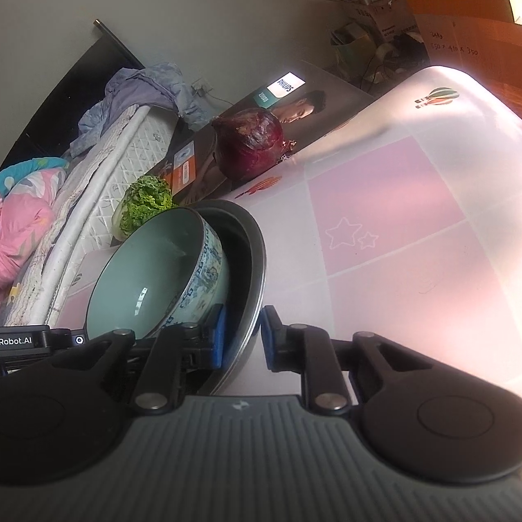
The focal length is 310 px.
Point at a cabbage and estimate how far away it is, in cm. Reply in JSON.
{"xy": [149, 196], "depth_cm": 45.4}
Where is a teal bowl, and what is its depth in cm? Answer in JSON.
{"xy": [169, 271], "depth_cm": 20.5}
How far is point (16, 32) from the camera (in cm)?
109.4
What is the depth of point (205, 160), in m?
0.55
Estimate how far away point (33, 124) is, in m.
1.50
